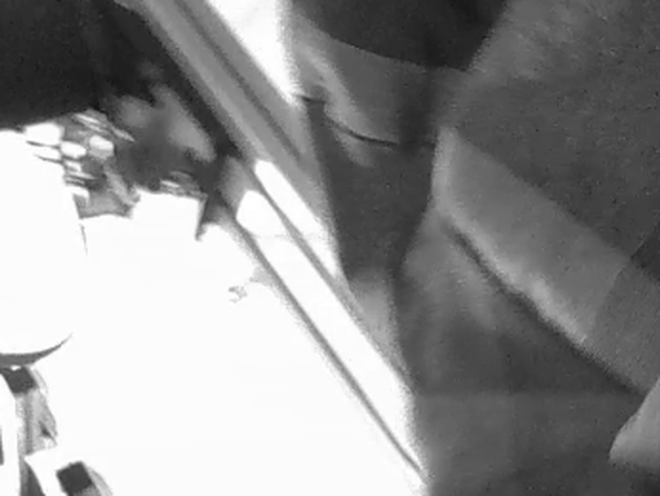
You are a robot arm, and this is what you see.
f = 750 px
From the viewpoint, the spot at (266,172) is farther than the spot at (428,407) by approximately 12 cm.
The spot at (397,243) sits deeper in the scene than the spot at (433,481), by 4 cm.
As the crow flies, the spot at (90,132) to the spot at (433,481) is 28 cm.
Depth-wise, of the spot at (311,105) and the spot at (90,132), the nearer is the spot at (311,105).
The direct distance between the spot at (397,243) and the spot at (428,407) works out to 6 cm.
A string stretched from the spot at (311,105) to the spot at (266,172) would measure 8 cm.
